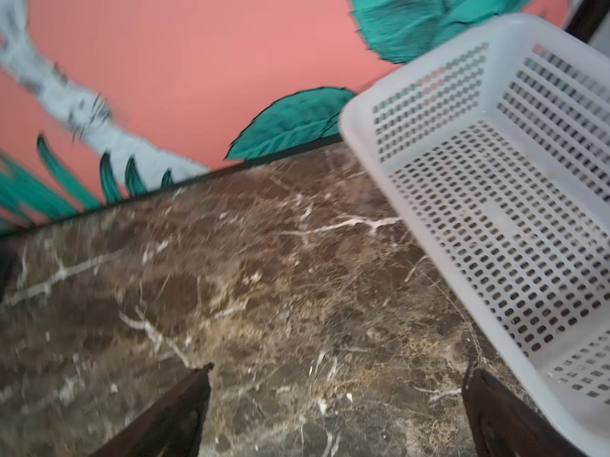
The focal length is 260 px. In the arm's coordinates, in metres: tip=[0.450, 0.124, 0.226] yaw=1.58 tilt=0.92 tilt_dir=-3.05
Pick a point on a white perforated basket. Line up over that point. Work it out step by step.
White perforated basket: at (534, 159)
Going straight down, the gripper lands at: (357, 372)
Offset right in the image ≈ 0.246 m
Offset up in the image ≈ 0.243 m
Image right, in the arm's axes = (cos(yaw), sin(yaw)) = (cos(1.58), sin(1.58)) = (-0.009, 1.000)
Image up, in the arm's axes = (-sin(yaw), cos(yaw)) = (-1.000, -0.009)
Move = offset right × image right + offset up × image up = 0.246 × (-0.009, 1.000) + 0.243 × (-1.000, -0.009) = (-0.245, 0.244) m
Target = tip + move = (0.450, 0.124) + (-0.245, 0.244) = (0.205, 0.368) m
Distance to move = √((-0.245)² + 0.244²) = 0.346 m
Lined up before the move (within 0.02 m)? 0.346 ≥ 0.02, so no
